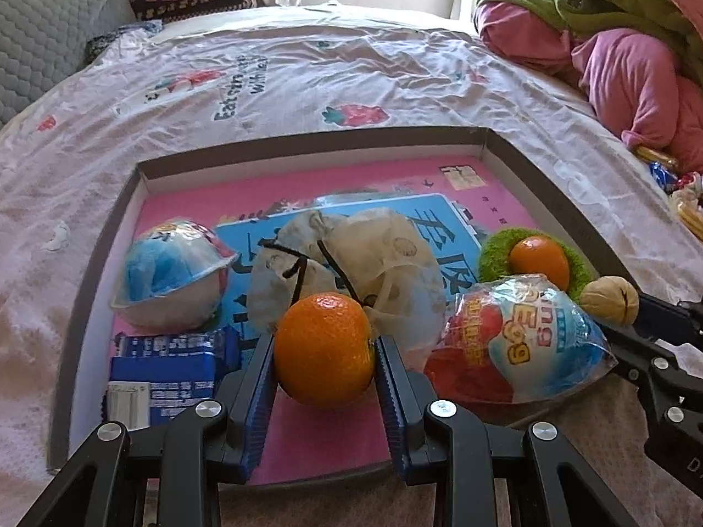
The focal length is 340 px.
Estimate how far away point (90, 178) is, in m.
0.255
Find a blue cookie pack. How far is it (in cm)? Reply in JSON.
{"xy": [165, 368], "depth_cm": 12.0}
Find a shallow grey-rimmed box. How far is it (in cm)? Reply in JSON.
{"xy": [540, 180], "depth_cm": 21.7}
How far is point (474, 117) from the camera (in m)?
0.362
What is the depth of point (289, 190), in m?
0.243
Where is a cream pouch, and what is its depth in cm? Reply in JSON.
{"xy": [363, 258], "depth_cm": 13.4}
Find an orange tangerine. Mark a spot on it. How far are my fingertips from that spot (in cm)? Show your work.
Where the fingertips would meet: at (329, 345), depth ≈ 13.1 cm
Orange tangerine: at (324, 347), depth ≈ 9.9 cm
Forward = object depth - fingertip depth = 9.9 - 13.1 = -3.2 cm
Right of the fingertips ≈ -0.1 cm
Down from the fingertips ≈ -0.8 cm
Straight-line distance = sqrt(forward^2 + right^2 + down^2) = sqrt((-3.2)^2 + (-0.1)^2 + (-0.8)^2) = 3.3 cm
